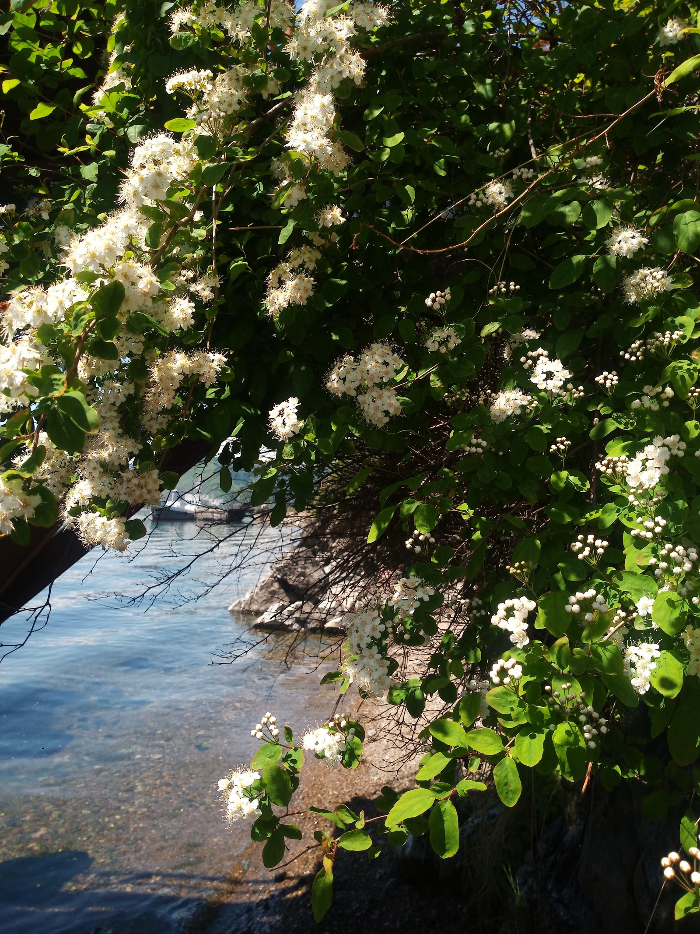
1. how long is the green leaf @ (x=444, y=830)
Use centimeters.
3.0
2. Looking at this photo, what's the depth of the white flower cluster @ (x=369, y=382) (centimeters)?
62.3
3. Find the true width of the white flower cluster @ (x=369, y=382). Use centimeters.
4.9
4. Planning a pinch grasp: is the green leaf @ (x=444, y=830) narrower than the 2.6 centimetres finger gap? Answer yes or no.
yes
